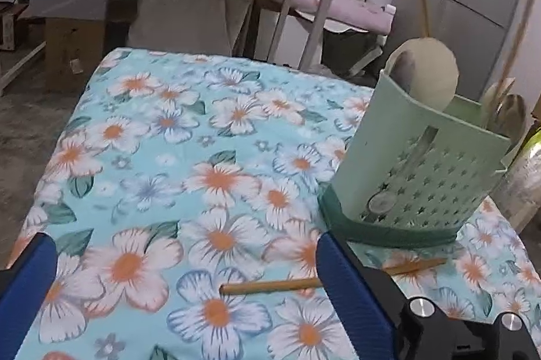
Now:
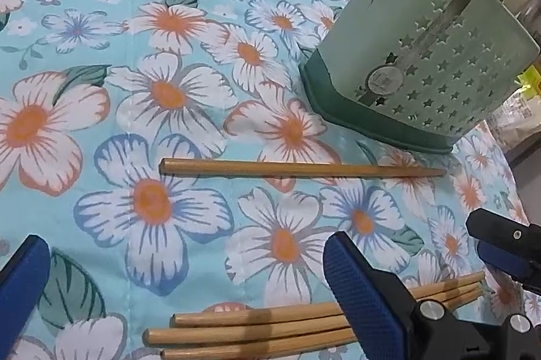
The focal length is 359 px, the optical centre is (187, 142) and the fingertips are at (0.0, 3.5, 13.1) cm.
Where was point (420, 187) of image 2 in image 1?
[421, 277]
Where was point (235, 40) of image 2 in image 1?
[266, 189]
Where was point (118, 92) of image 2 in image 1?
[187, 241]
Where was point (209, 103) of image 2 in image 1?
[250, 242]
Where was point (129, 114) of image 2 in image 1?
[196, 256]
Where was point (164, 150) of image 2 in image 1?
[222, 278]
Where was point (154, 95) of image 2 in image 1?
[212, 242]
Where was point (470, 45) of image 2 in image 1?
[446, 160]
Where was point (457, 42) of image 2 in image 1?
[434, 161]
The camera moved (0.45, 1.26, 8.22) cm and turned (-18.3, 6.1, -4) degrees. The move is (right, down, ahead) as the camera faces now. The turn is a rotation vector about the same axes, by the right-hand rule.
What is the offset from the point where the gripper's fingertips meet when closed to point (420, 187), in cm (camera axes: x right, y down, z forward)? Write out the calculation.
In image 1: (421, 277)
Lens distortion: too large to triangulate
Depth: about 22.3 cm
Right of the camera: about 17.2 cm
Down from the camera: about 3.4 cm
From the fingertips = (right, down, depth) - fingertips = (17.2, 3.4, 22.3) - (0.0, 3.5, 13.1) = (17.2, -0.1, 9.2) cm
Is that point where the fingertips would close? no
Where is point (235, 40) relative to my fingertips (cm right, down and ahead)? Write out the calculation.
In image 1: (266, 189)
Lens distortion: too large to triangulate
Depth: about 22.8 cm
Right of the camera: about 3.1 cm
Down from the camera: about -6.7 cm
From the fingertips = (right, down, depth) - fingertips = (3.1, -6.7, 22.8) - (0.0, 3.5, 13.1) = (3.1, -10.2, 9.7) cm
Is that point where the fingertips would close? no
